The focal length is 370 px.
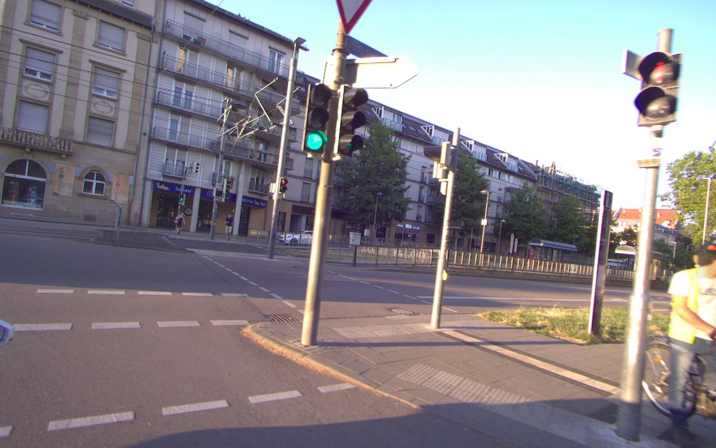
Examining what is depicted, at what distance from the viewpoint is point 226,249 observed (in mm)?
18331

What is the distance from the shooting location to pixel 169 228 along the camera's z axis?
35.2 m

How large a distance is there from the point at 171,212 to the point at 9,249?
27.4m

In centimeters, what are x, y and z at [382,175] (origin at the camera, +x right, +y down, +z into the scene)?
(299, -750, 4897)

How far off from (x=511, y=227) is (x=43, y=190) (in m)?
61.0

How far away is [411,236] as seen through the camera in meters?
52.7

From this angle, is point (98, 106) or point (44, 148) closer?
point (44, 148)

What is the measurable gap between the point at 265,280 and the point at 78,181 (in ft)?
85.2

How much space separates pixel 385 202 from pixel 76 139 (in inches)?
1060

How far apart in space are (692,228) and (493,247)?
86.2 feet

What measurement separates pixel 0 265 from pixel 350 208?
34478 mm

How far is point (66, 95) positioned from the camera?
2682 centimetres

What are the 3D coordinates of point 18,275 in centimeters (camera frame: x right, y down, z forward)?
(-614, 71, 662)

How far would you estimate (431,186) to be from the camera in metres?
53.4

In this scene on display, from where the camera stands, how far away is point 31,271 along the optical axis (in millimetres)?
7073

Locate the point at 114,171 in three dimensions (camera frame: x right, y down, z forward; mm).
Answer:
(-19138, -4713, 28719)

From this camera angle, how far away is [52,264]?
808cm

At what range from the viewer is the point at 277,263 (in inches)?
574

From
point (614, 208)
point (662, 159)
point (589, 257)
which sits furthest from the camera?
point (589, 257)

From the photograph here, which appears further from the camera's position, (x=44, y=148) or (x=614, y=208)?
(x=44, y=148)

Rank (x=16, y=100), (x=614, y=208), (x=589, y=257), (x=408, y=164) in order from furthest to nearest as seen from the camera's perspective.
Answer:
(x=589, y=257) → (x=408, y=164) → (x=16, y=100) → (x=614, y=208)

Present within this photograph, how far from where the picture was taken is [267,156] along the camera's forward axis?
35.3 meters

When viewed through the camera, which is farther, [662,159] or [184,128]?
[184,128]
